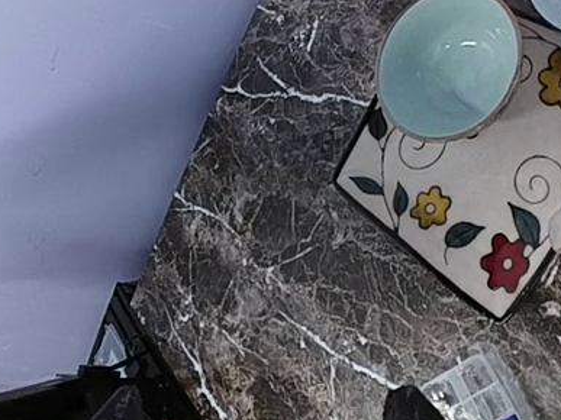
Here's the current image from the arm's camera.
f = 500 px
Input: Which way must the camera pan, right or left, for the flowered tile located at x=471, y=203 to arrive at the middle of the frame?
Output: Right.
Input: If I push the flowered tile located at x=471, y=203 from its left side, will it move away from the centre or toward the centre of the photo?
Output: Away from the centre.
